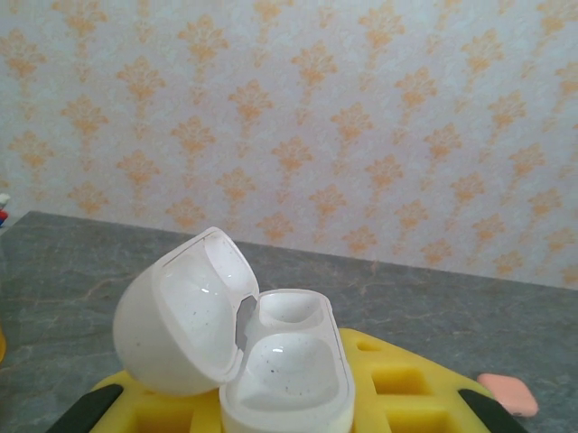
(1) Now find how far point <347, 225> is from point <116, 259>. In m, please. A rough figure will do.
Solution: 0.35m
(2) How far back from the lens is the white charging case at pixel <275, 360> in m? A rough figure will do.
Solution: 0.07m
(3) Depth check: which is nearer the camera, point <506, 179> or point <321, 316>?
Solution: point <321, 316>
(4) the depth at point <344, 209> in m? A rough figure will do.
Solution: 0.57m
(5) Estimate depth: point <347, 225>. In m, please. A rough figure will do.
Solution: 0.58m
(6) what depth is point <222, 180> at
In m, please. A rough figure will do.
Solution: 0.53m
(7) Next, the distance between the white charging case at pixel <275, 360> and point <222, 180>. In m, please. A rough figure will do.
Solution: 0.48m
